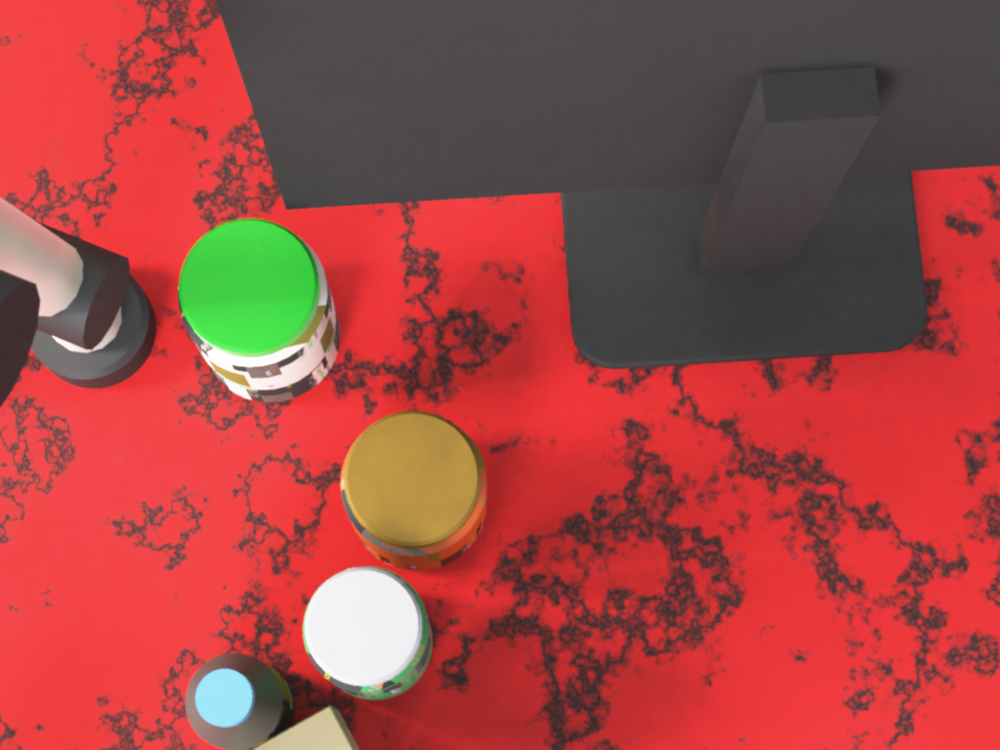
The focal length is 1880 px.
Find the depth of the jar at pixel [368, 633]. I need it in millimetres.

1005 mm

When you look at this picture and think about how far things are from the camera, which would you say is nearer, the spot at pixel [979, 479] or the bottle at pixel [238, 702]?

the bottle at pixel [238, 702]

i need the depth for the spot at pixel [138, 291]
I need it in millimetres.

1133 mm

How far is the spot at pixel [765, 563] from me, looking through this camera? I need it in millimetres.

1135 mm

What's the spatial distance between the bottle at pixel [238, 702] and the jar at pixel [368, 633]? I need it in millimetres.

77 mm

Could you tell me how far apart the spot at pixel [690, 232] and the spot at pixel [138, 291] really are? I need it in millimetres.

340 mm

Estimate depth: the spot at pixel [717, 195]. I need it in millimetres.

1075 mm

